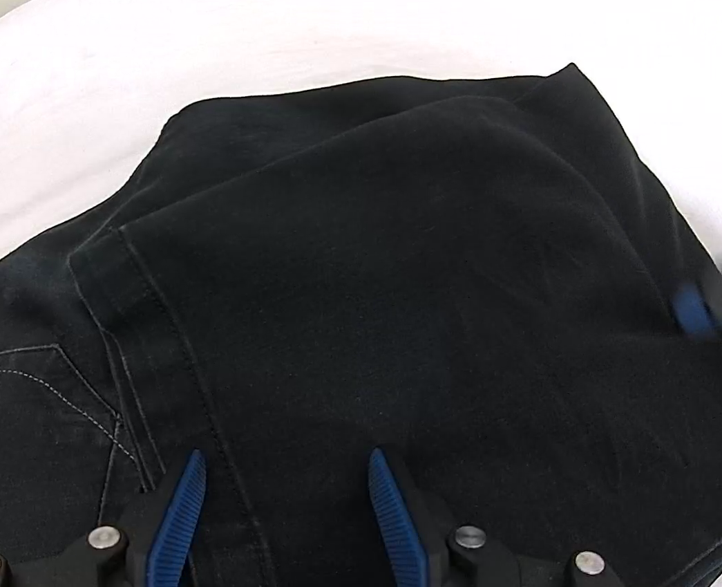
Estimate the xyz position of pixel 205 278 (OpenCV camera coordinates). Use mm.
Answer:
(-51, -6, 134)

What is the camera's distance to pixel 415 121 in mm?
164

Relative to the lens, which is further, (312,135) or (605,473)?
(312,135)

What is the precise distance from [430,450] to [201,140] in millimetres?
154

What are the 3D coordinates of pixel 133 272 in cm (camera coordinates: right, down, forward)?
(-7.9, -0.9, 13.5)

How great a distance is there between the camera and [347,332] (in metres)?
0.13

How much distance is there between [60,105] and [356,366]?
32.0 centimetres

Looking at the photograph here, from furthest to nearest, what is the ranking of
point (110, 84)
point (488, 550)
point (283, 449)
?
point (110, 84), point (283, 449), point (488, 550)

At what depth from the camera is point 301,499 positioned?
108 mm

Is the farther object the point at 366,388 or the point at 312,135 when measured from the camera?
the point at 312,135

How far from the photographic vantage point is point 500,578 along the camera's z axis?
6.1 centimetres

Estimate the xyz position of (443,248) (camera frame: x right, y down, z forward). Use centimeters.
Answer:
(2.9, -1.6, 14.5)

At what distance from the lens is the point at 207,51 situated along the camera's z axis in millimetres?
273

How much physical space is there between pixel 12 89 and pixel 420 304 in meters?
0.46

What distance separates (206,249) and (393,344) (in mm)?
70

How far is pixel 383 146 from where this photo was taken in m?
0.16

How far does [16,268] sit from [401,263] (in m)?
0.17

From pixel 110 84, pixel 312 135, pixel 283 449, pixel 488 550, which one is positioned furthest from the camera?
pixel 110 84

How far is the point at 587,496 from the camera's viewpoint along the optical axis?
0.365ft

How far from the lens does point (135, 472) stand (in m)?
0.11

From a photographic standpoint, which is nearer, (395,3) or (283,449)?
(283,449)

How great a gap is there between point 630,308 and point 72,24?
63.4 cm

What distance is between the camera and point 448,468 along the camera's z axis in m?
0.12
